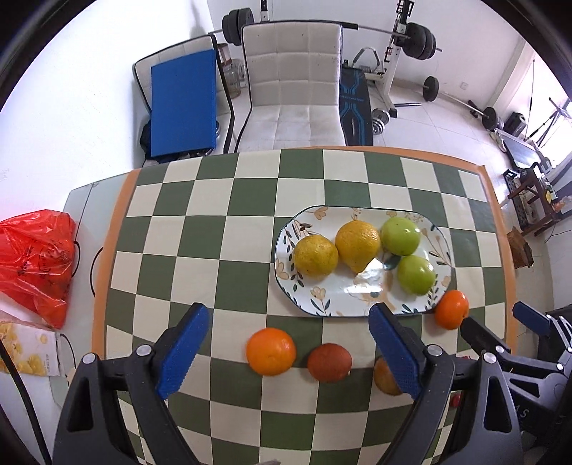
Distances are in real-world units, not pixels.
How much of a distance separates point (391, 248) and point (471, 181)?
0.317 meters

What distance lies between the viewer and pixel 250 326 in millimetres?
291

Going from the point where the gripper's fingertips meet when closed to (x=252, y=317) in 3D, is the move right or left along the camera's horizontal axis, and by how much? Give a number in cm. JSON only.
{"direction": "left", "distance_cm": 4.9}

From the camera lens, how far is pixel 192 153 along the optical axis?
0.763 metres

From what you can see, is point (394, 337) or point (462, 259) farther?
point (462, 259)

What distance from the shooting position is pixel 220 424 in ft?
0.781

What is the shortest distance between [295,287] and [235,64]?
76.87 inches

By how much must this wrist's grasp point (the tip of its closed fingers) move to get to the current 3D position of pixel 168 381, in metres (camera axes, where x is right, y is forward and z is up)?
(-0.046, -0.067, -0.019)

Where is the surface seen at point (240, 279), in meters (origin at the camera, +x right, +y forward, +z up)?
(-0.069, 0.314, -0.054)

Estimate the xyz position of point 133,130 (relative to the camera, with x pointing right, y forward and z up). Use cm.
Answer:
(-68.6, 69.7, 50.1)

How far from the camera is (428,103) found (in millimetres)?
1494

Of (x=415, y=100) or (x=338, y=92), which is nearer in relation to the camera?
(x=338, y=92)

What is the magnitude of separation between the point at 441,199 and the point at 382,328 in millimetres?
373

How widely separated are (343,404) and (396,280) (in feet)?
0.656

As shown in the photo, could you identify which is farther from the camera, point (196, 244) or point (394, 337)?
point (196, 244)

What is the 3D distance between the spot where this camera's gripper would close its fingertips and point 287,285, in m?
0.155

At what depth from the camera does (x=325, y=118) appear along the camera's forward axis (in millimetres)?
814

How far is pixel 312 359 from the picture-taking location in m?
0.239

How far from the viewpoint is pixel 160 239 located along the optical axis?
0.343 metres

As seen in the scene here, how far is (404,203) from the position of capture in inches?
13.47

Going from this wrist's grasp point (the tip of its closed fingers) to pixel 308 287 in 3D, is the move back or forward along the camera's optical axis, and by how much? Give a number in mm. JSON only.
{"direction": "forward", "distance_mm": 166}

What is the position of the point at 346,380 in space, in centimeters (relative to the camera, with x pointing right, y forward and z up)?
(8.3, 25.8, -19.4)

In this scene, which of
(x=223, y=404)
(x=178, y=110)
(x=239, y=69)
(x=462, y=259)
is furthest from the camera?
(x=239, y=69)

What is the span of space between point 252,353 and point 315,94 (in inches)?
38.35

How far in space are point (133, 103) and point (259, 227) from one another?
927 mm

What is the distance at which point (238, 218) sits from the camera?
347 millimetres

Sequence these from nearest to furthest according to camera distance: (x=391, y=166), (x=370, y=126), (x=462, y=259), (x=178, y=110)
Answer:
(x=462, y=259) < (x=391, y=166) < (x=178, y=110) < (x=370, y=126)
